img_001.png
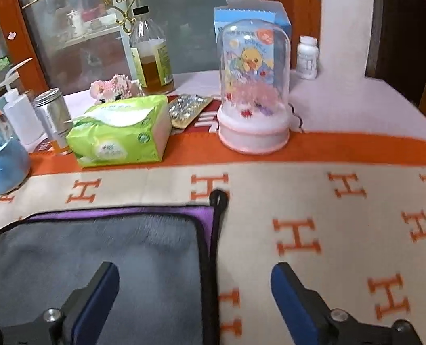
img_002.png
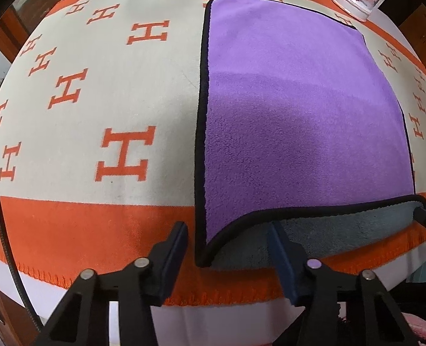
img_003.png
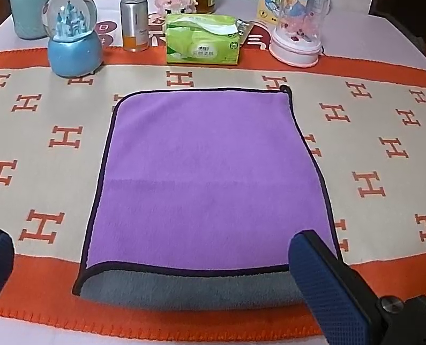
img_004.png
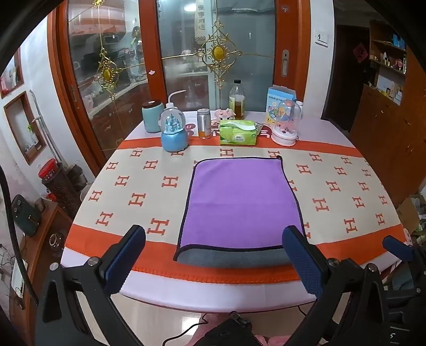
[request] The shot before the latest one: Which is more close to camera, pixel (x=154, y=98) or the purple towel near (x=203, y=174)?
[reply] The purple towel near (x=203, y=174).
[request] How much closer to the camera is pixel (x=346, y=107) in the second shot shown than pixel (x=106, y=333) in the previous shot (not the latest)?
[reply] 12.4 centimeters.
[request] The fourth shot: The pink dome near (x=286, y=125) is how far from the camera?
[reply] 55.6 centimeters.
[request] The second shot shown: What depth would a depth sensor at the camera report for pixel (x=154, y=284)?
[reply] 6.8 centimeters.
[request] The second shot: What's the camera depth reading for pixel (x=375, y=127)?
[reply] 16.6 centimeters.
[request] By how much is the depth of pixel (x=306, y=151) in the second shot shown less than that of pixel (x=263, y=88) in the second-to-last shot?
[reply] 41.1 centimeters.
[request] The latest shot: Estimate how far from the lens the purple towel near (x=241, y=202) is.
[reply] 40.9 centimeters.
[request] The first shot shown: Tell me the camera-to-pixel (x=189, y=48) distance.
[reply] 61.4 centimeters.
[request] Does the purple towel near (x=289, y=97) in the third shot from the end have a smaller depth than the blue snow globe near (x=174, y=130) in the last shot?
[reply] Yes.
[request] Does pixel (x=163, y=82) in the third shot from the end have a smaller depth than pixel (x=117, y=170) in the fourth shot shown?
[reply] Yes.
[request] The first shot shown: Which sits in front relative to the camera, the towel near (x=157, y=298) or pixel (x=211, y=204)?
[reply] The towel near (x=157, y=298).
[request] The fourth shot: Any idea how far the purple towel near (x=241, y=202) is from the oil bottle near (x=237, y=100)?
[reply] 50.7 centimeters.
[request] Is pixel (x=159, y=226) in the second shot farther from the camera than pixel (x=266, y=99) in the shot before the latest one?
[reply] No.
